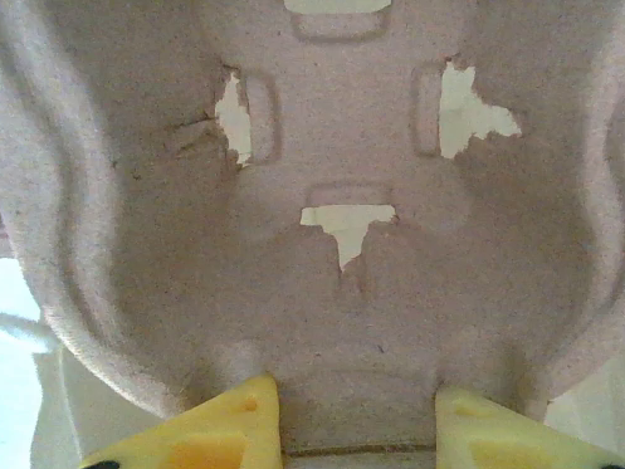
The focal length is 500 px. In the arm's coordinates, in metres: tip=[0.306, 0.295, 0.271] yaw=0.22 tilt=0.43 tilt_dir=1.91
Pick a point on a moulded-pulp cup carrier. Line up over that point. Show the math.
Moulded-pulp cup carrier: at (343, 159)
Where the gripper would land: (360, 410)
Gap right in the image: about -0.005 m
Gap up in the image: about 0.050 m
Image right, in the arm's axes = (cos(yaw), sin(yaw)) = (cos(0.22), sin(0.22)) = (0.976, 0.218)
Image up, in the arm's axes = (-sin(yaw), cos(yaw)) = (-0.218, 0.976)
Move = gap right * image right + gap up * image up = -0.005 * (0.976, 0.218) + 0.050 * (-0.218, 0.976) = (-0.016, 0.048) m
Target = tip + move = (0.306, 0.295) + (-0.016, 0.048) = (0.290, 0.343) m
Length of the move = sqrt((-0.016)^2 + 0.048^2) = 0.051 m
Lined up before moving (within 0.02 m)? 0.051 >= 0.02, so no
